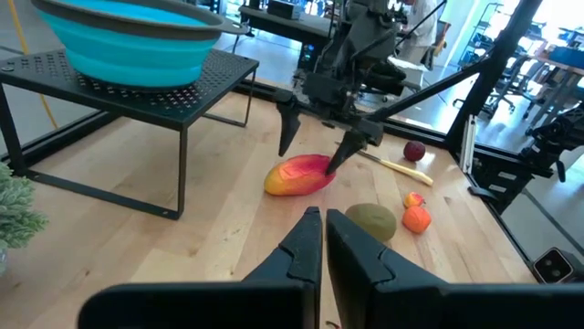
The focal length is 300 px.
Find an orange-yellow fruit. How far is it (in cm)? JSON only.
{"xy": [416, 219], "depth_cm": 44.5}
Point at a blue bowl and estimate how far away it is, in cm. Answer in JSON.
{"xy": [139, 42], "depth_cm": 27.2}
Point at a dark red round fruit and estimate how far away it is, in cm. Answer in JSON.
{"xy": [414, 150], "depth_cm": 65.8}
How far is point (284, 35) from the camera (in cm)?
118.8
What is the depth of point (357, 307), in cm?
7.0
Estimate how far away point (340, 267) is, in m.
0.08
